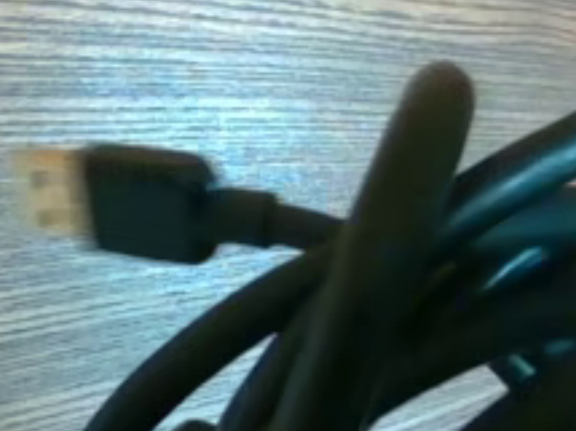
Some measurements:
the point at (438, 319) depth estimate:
8.6 cm
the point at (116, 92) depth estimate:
19.4 cm
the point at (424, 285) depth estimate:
8.6 cm
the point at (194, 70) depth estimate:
20.9 cm
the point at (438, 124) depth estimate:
8.2 cm
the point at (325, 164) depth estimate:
24.4 cm
